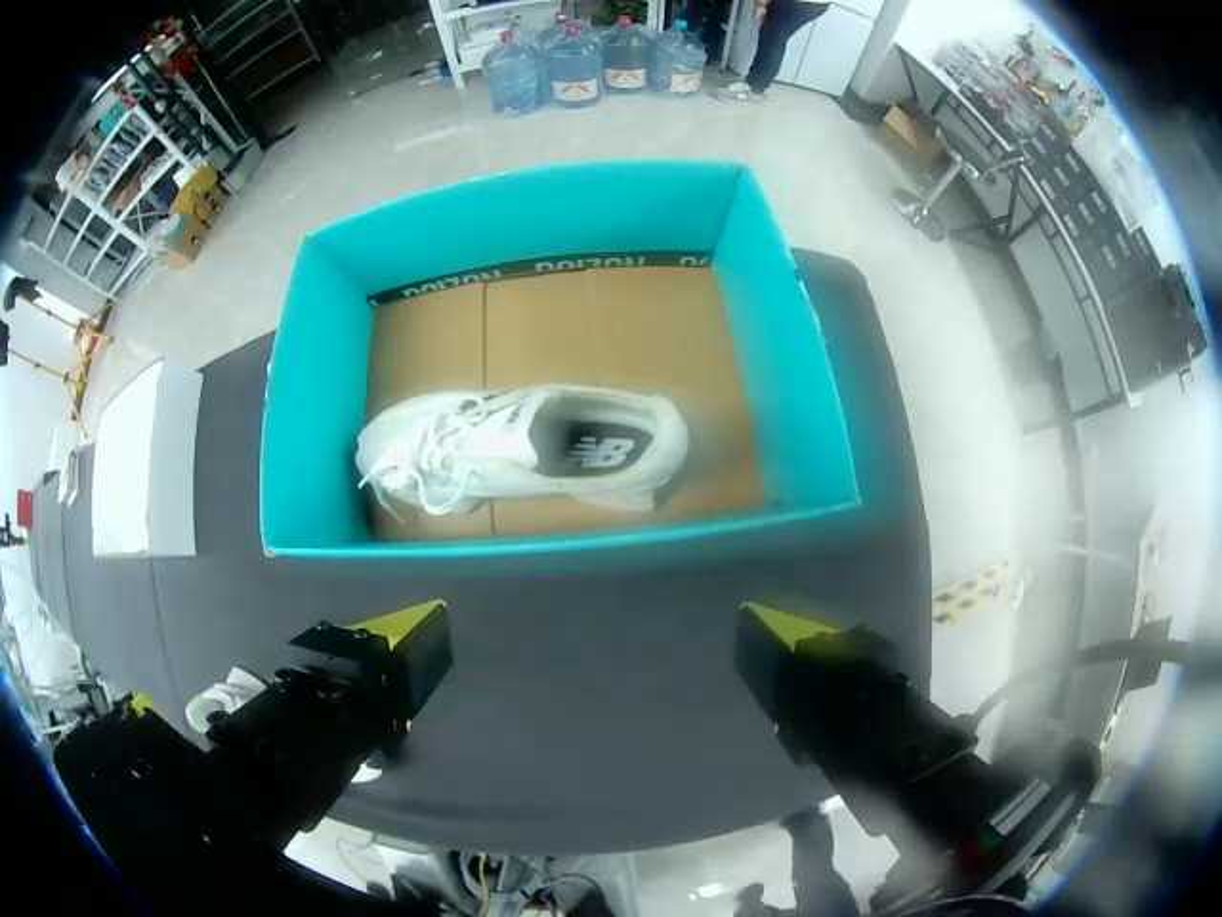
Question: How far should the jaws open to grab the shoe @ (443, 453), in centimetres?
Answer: 7.1cm

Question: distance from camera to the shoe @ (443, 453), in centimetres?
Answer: 27.9cm

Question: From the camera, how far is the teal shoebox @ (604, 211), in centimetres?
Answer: 31.3cm

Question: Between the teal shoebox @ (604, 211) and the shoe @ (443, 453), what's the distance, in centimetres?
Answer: 25.2cm

